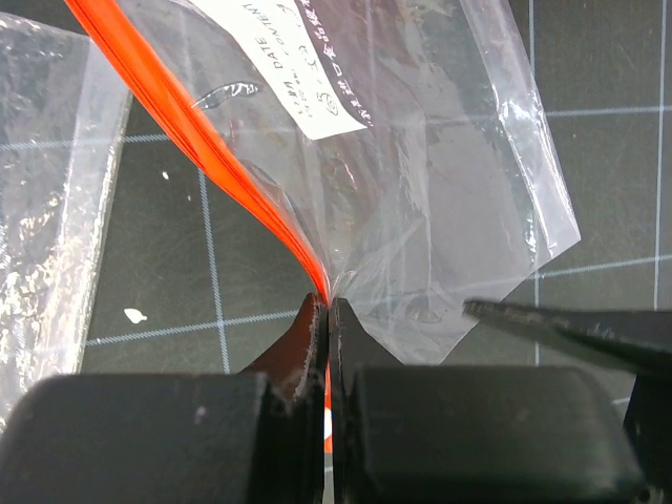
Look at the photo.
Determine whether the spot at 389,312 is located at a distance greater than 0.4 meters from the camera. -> Nope
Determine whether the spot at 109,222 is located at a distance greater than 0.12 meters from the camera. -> Yep
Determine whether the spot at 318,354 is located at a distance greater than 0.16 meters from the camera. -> Nope
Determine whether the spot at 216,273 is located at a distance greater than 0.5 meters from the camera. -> Nope
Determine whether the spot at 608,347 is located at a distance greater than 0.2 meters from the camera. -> Nope
